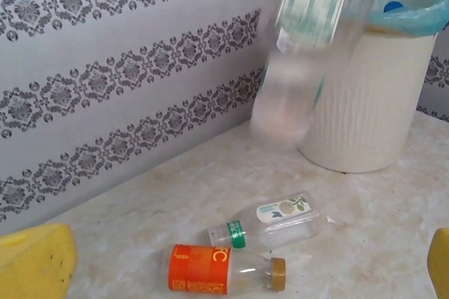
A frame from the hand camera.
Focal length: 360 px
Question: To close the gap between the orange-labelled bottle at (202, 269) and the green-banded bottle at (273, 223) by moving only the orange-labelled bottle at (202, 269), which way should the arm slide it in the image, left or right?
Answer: Right.

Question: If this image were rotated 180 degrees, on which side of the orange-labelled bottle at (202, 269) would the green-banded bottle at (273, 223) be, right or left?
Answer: Left.

